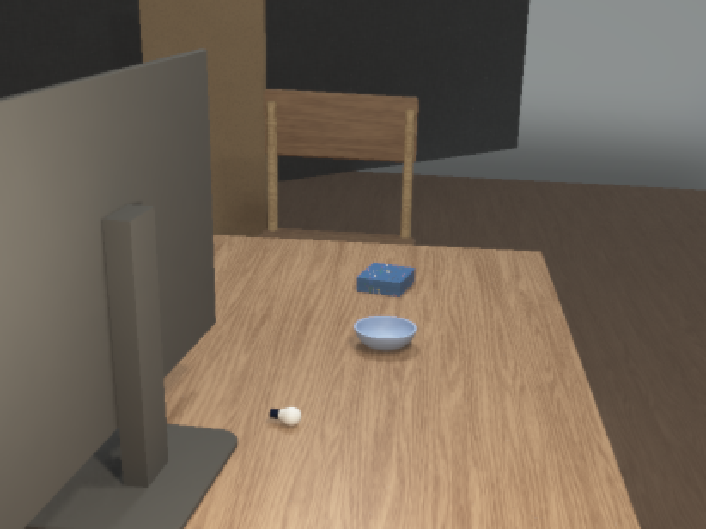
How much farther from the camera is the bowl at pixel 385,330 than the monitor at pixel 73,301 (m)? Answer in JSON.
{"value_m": 0.54}
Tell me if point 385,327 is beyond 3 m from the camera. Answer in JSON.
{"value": false}
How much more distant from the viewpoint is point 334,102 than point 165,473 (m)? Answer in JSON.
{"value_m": 1.69}
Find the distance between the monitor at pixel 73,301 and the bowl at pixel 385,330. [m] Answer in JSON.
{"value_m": 0.61}
